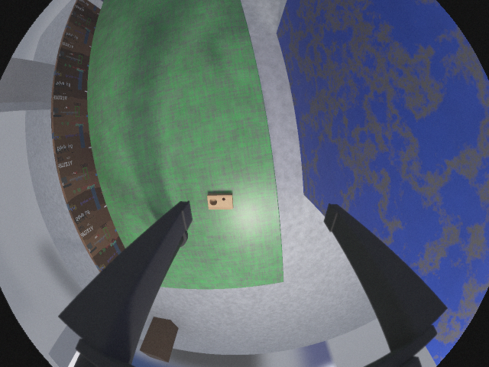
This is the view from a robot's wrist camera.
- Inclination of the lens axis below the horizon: 75°
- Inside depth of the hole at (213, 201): 1.4 cm
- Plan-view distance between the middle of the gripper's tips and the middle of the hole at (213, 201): 14.4 cm
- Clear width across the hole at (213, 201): 2.0 cm
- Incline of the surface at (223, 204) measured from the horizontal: 1°
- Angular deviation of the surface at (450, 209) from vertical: 0°
